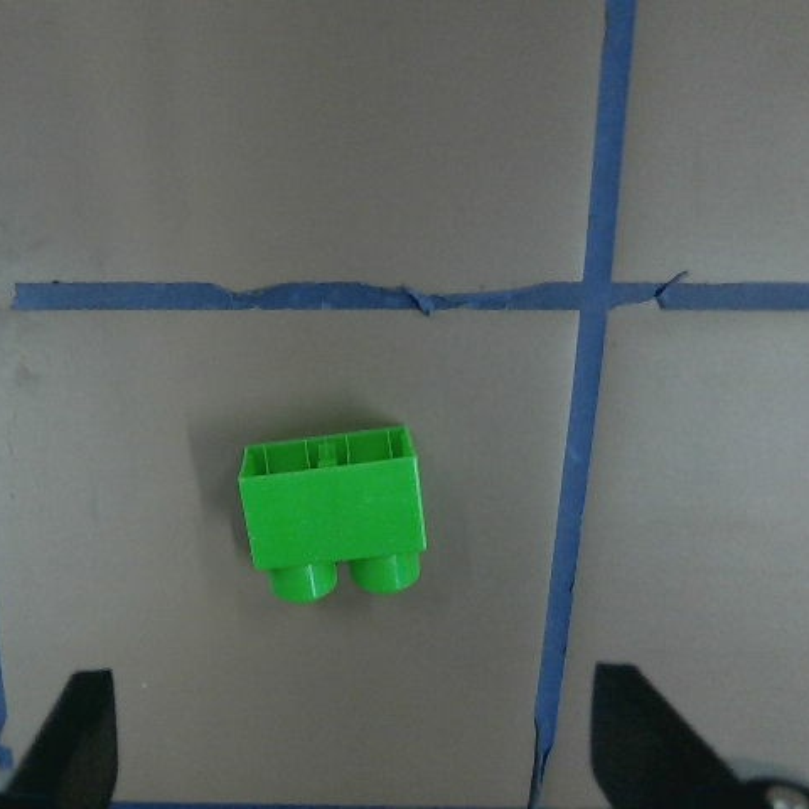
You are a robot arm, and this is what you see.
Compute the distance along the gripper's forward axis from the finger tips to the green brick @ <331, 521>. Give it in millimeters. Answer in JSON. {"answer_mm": 117}
